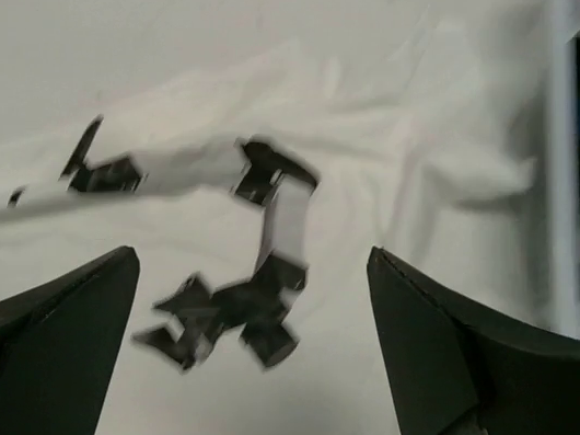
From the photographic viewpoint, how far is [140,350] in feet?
1.17

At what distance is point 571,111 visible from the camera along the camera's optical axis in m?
0.28

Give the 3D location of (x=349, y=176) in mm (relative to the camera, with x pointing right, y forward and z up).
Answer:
(53, 385, 36)

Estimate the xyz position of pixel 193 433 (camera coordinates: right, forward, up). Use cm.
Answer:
(-7.8, 34.1, -17.3)

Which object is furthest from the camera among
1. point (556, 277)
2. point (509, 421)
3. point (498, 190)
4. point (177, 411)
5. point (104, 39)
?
point (104, 39)

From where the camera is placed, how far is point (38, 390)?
0.09 metres

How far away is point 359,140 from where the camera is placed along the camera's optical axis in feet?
1.28

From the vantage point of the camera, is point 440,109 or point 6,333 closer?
point 6,333

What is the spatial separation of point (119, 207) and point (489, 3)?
1.323ft

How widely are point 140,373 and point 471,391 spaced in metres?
0.33

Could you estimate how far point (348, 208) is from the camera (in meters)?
0.38

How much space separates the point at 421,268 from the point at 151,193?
246 mm

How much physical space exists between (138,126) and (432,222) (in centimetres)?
28.3

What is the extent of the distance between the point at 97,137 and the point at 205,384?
24.6cm

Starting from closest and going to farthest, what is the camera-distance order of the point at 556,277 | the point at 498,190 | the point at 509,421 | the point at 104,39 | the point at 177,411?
the point at 509,421 < the point at 556,277 < the point at 177,411 < the point at 498,190 < the point at 104,39

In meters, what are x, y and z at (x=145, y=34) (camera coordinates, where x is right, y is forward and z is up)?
(-0.147, 0.422, 0.185)

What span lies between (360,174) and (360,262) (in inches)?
3.07

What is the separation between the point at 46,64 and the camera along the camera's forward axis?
0.42 m

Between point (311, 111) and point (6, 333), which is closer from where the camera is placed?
point (6, 333)

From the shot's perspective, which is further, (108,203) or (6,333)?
(108,203)

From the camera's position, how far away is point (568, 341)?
77 millimetres

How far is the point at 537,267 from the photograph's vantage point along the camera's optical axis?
0.36 meters

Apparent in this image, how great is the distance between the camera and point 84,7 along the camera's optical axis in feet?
1.42
